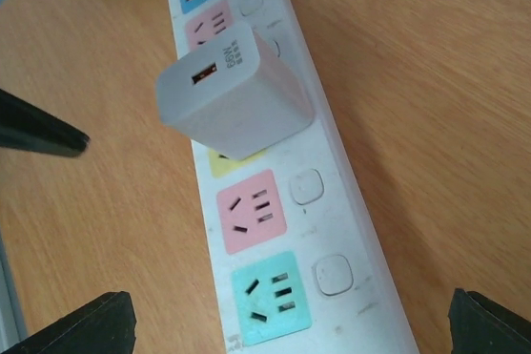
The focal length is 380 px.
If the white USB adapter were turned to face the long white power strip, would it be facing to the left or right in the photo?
right
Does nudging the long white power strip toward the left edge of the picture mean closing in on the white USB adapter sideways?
yes
